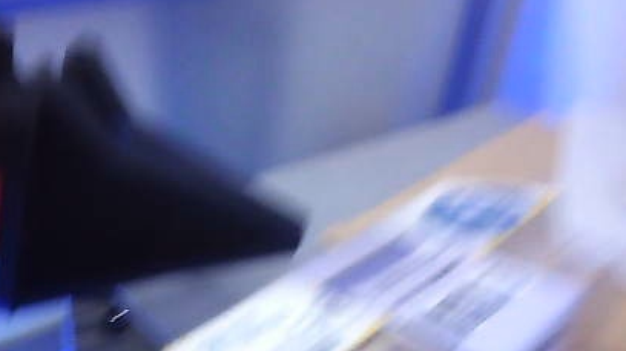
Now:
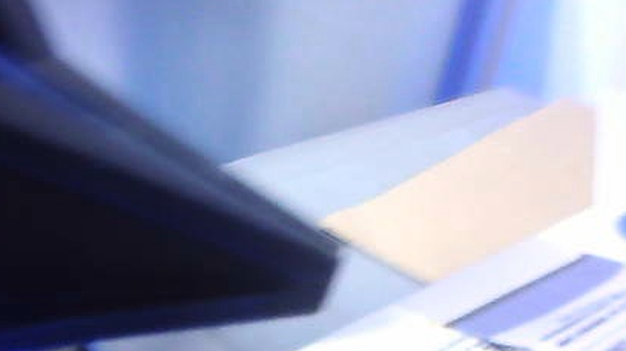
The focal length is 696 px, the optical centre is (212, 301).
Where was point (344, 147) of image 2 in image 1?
[348, 164]
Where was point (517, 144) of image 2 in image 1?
[494, 159]
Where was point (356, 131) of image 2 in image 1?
[359, 149]
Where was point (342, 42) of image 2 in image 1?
[354, 55]
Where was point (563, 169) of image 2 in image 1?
[529, 181]
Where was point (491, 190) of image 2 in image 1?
hidden
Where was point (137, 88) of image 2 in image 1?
[174, 106]
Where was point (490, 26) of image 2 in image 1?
[492, 34]
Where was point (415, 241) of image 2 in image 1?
hidden
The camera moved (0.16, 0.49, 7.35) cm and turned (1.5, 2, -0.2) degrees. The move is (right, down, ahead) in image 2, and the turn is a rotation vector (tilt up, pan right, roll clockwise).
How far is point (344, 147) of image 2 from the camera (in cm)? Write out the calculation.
Same point in image 1: (348, 164)
Lens distortion: small
Corrected for the turn = (348, 164) rotated by (-1.5, -2, 0.2) degrees = (323, 184)
Disparity in y = 184 − 147 = 37 px
Pixels from centre = 184 − 301 = -117 px
Depth = (focal length × move down − pixels from centre × move ahead) ÷ disparity = (696 × 0.49 − (-117) × 7.35) ÷ 37 = (341.04 − (-859.95)) ÷ 37 = 1200.99 ÷ 37 = 32.5 cm
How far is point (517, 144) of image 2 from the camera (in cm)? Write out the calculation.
Same point in image 1: (494, 159)
Lens distortion: small
Corrected for the turn = (494, 159) rotated by (-1.5, -2, 0.2) degrees = (465, 181)
Disparity in x = 465 − 517 = -52 px
Pixels from centre = 465 − 212 = 253 px
Depth = (focal length × move right − pixels from centre × move ahead) ÷ disparity = (696 × 0.16 − 253 × 7.35) ÷ (-52) = (111.36 − 1859.55) ÷ (-52) = -1748.19 ÷ (-52) = 33.6 cm
